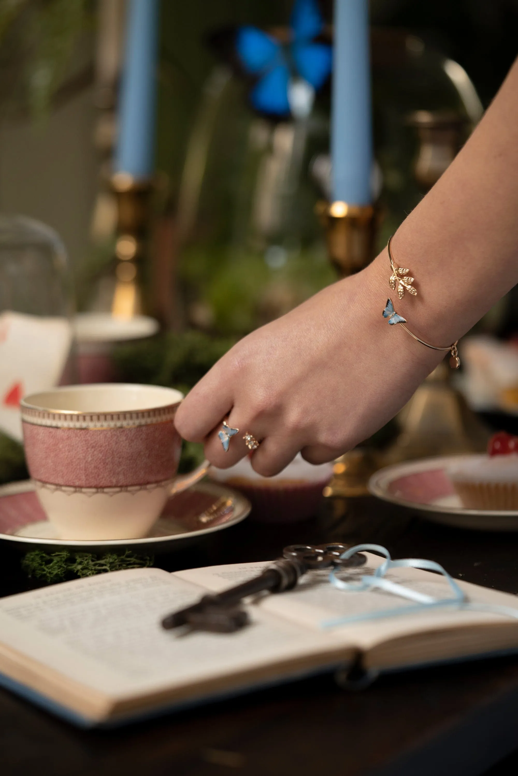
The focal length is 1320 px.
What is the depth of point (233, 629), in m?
0.541
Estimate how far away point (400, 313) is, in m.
0.662
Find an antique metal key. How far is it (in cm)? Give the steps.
Position in the image: (267, 581)
Edge pixels: (168, 629), (346, 546)
Span in the image = sqrt((346 - 168)^2 + (629 - 546)^2) = 196 px
Actual span: about 8.6 cm
Distance from the camera = focal length * actual span / span in the image = 1320 * 8.6 / 196 = 57.9 cm
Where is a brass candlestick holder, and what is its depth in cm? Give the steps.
Position in the image: (130, 242)
Edge pixels: (126, 316), (132, 177)
Span in the image = sqrt((132 - 126)^2 + (316 - 177)^2) = 139 px
Actual span: about 11.8 cm
Distance from the camera = focal length * actual span / span in the image = 1320 * 11.8 / 139 = 112.1 cm
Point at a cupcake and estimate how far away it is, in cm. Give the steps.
Position in the image: (279, 489)
Edge pixels: (209, 475), (321, 492)
Span in the image = sqrt((321 - 209)^2 + (492 - 475)^2) = 113 px
Actual span: about 6.5 cm
Distance from the camera = focal length * actual span / span in the image = 1320 * 6.5 / 113 = 75.9 cm
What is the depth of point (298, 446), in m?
0.701
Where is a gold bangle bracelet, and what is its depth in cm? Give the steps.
Position in the image: (401, 323)
Edge pixels: (383, 309), (460, 362)
Span in the image = sqrt((460 - 383)^2 + (362 - 309)^2) = 93 px
Actual span: about 4.6 cm
Distance from the camera = focal length * actual span / span in the image = 1320 * 4.6 / 93 = 65.3 cm
